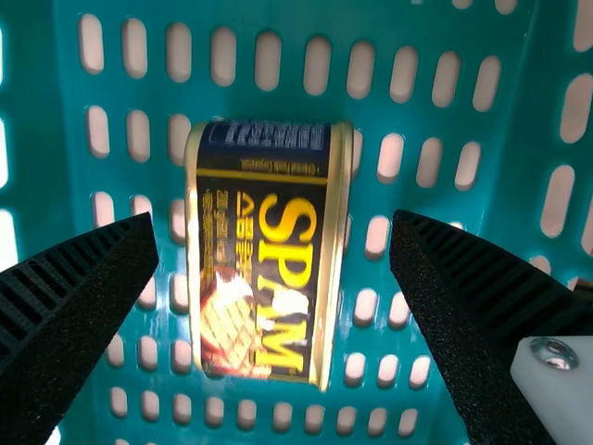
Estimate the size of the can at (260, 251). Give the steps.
Real span ≈ 9.0 cm
Edges: (251, 376), (271, 121)
Span in the image = sqrt((271 - 251)^2 + (376 - 121)^2) = 256 px
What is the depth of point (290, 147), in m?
0.109
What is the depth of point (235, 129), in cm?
11.6
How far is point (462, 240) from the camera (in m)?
0.104
